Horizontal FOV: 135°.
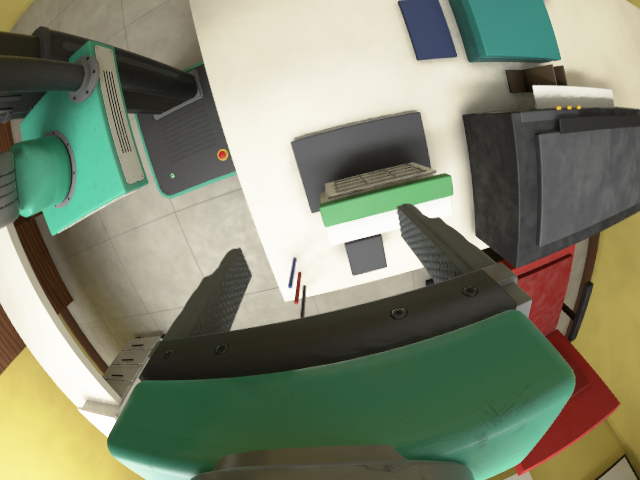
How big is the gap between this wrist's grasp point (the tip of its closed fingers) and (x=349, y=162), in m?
0.393

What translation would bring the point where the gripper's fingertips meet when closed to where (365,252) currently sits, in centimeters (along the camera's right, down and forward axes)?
(8.9, 2.3, 34.2)

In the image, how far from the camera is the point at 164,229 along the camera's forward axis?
140.2 cm

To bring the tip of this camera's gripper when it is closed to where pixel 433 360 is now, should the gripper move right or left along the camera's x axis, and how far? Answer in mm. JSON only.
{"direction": "right", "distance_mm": 22}

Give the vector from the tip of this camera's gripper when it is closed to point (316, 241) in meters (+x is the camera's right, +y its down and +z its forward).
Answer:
(-0.009, 0.002, 0.441)

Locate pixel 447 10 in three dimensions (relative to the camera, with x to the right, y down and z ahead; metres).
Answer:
(0.292, -0.525, 0.414)

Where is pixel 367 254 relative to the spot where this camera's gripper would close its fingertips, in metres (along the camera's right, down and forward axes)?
(0.093, 0.027, 0.344)

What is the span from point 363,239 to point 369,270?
0.069 metres

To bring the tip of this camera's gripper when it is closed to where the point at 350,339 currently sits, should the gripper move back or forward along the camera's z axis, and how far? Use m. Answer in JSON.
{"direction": "back", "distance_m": 0.123}

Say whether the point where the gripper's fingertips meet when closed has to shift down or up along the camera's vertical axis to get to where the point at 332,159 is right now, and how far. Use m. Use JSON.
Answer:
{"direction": "up", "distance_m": 0.166}

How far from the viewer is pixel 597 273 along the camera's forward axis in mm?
1401

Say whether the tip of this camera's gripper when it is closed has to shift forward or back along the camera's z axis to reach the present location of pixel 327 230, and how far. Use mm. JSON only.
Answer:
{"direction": "forward", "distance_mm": 251}

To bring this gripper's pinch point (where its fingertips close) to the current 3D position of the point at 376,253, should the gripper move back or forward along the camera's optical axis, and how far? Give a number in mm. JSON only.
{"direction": "forward", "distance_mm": 343}

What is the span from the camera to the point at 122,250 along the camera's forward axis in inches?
57.14

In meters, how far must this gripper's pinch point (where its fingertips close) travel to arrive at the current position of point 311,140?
0.393

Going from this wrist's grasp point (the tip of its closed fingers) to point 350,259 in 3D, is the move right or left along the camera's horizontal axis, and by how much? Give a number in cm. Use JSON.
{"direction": "right", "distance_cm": 6.0}

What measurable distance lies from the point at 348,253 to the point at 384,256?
74mm

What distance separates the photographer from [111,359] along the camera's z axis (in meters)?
1.882

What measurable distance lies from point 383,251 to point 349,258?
0.069m

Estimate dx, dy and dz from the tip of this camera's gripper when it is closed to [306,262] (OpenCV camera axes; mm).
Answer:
(-33, 52, 461)
